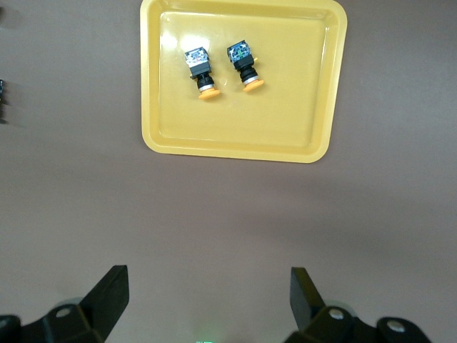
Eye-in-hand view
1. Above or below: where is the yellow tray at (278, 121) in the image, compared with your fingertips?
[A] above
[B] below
A
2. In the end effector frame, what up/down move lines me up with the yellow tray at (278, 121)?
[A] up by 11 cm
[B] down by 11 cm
A
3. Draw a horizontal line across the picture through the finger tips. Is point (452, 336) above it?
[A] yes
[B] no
B
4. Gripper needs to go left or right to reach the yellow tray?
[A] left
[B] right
B
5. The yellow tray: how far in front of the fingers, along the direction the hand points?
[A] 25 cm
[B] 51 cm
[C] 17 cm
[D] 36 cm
D
